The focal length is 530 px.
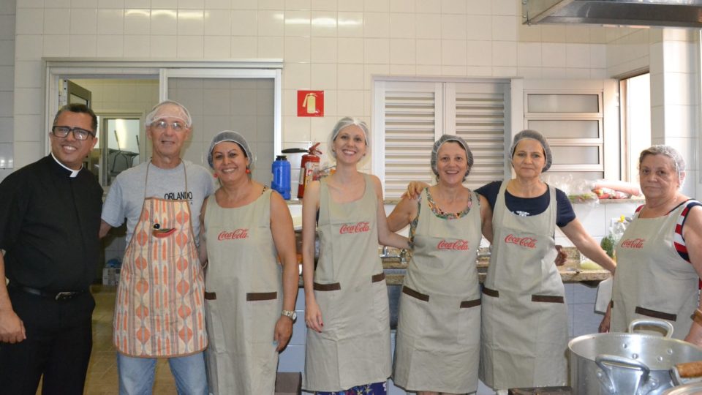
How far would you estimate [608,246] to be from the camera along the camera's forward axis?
10.4ft

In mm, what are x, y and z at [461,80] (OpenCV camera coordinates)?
(987, -1045, 4746)

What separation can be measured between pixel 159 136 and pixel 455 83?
3281 millimetres

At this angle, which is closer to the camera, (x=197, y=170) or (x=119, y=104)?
(x=197, y=170)

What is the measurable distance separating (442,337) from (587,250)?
2.42ft

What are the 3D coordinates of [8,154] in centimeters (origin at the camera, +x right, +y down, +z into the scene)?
(-306, -38, 477)

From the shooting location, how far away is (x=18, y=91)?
444 cm

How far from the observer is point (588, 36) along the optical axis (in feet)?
15.6

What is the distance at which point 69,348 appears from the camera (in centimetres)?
201

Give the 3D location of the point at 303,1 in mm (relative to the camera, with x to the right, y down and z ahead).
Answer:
(-403, -1652, 4484)

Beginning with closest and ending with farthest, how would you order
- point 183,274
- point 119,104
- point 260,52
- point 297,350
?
point 183,274, point 297,350, point 260,52, point 119,104

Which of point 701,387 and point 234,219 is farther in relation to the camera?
point 234,219

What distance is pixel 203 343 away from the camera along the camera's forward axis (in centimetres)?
202

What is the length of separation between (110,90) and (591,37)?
6.15 meters

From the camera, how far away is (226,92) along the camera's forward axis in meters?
4.59

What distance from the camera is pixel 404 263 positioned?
2656 mm

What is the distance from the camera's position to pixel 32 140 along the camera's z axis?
4441mm

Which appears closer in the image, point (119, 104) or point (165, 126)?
point (165, 126)

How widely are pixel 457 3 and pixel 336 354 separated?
3.53m

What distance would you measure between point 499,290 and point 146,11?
12.3ft

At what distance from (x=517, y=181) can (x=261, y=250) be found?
3.73 ft

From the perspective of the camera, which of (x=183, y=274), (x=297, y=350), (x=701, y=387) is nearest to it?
(x=701, y=387)

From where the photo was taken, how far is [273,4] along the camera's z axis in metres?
4.46
